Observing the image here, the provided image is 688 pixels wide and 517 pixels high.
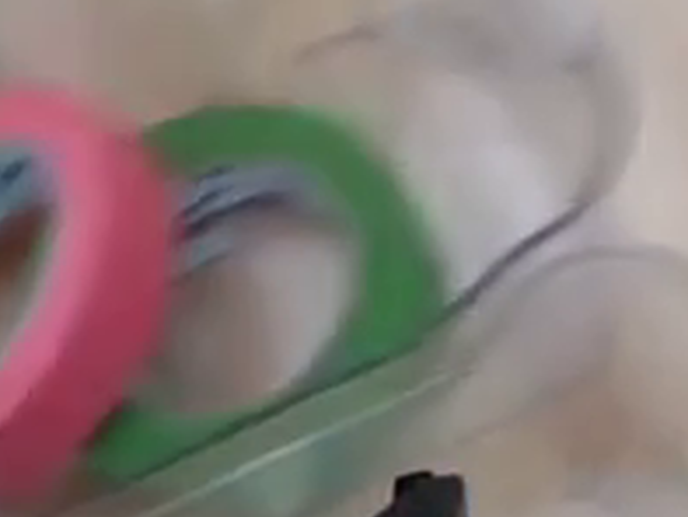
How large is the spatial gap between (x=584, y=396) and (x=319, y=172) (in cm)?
10.0

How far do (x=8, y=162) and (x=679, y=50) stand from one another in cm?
20.5

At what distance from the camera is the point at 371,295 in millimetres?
314

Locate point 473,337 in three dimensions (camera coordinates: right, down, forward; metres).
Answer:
(0.038, 0.023, 0.327)

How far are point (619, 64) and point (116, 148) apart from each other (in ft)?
0.500

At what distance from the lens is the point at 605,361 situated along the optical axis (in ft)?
1.020

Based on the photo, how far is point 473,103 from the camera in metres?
0.362

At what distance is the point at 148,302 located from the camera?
31.0 cm

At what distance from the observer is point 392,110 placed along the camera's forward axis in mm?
371

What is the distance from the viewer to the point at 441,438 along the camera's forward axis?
1.042 feet

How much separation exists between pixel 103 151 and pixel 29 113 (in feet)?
0.125

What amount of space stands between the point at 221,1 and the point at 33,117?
9.6cm

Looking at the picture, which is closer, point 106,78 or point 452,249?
point 452,249

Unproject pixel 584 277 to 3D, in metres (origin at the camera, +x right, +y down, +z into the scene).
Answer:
(0.071, 0.005, 0.324)

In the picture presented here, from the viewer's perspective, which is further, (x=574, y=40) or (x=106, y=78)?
(x=106, y=78)

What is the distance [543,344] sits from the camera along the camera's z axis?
320mm

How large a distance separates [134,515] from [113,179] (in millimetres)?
97

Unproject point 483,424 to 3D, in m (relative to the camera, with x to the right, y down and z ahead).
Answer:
(0.040, 0.047, 0.315)

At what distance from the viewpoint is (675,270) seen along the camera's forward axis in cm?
31.6

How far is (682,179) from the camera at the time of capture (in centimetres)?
32.8
